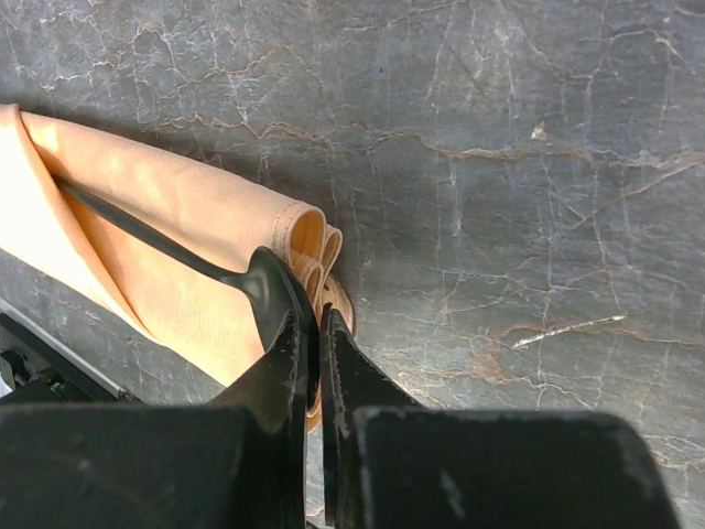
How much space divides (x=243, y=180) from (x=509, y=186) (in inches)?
3.60

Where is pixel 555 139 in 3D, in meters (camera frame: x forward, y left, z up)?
(0.131, -0.054, 0.033)

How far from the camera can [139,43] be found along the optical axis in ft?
0.63

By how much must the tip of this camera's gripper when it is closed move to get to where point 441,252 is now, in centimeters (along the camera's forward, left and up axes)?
(0.9, -4.0, 2.1)

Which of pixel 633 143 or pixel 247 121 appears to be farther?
pixel 247 121

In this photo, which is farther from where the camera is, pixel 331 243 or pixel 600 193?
pixel 331 243

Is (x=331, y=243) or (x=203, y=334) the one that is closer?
(x=331, y=243)

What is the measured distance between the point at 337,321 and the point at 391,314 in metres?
0.05

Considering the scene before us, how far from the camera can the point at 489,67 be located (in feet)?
0.43

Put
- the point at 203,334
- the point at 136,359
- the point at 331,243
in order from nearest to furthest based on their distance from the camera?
1. the point at 331,243
2. the point at 203,334
3. the point at 136,359

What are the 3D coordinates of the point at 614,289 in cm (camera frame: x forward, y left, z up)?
(13.6, -7.2, -0.7)

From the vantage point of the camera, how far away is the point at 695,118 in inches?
4.53

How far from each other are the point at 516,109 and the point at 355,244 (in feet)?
0.23

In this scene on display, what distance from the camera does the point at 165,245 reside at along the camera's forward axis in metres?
0.18

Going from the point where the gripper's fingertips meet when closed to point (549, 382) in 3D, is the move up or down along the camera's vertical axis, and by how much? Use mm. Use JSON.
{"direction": "down", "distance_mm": 20}

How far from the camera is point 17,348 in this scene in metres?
0.34

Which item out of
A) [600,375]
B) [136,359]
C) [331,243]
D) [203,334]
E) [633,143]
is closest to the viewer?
[633,143]

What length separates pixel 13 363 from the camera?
339mm

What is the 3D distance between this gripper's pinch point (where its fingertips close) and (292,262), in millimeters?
20

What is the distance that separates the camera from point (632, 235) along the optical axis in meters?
0.13

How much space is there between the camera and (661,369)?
13.7 centimetres

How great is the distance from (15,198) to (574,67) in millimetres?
259

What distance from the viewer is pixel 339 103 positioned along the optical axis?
0.16 m

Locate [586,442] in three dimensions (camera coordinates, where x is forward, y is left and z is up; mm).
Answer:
(34, -16, -12)

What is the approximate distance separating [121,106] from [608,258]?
0.20 m

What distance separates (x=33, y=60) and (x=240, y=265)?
0.573 feet

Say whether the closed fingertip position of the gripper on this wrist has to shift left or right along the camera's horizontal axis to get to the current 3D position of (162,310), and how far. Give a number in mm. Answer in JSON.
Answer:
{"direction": "left", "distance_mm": 80}
